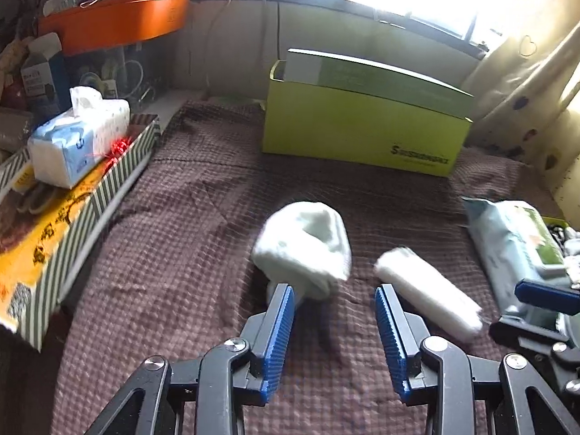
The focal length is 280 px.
A gripper closing on the white cloth near column 302, row 250 needs an opening of about 0.07 m.
The white cloth near column 302, row 250 and the yellow-green box near column 309, row 120 are 0.19 m apart.
From the camera's viewpoint, the closer of the white cloth near column 302, row 250 and the yellow-green box is the white cloth.
